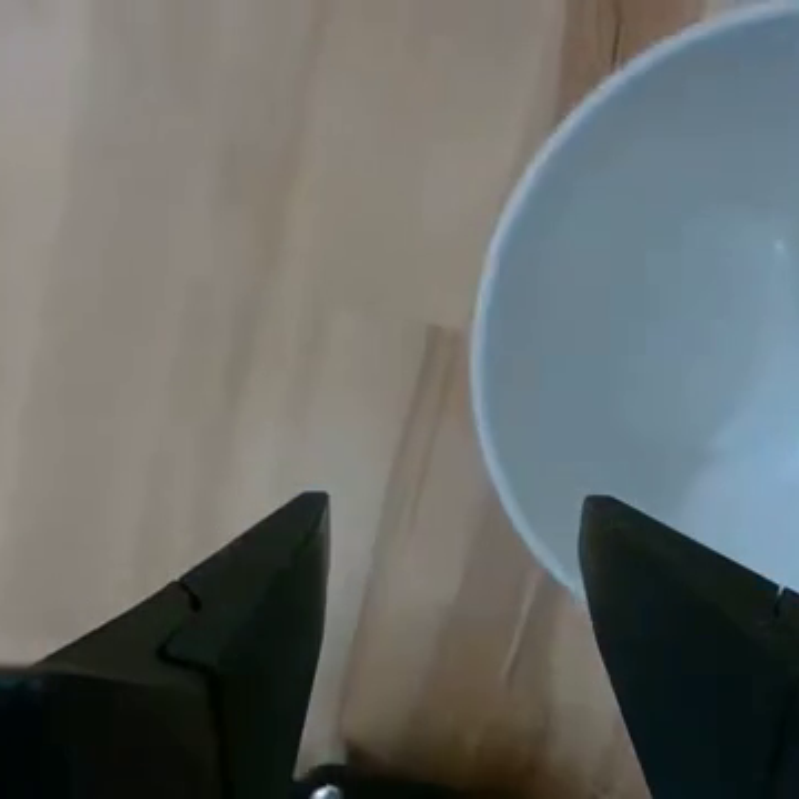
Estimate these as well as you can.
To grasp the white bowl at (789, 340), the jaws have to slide right.
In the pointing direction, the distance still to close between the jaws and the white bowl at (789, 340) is 4.3 inches.
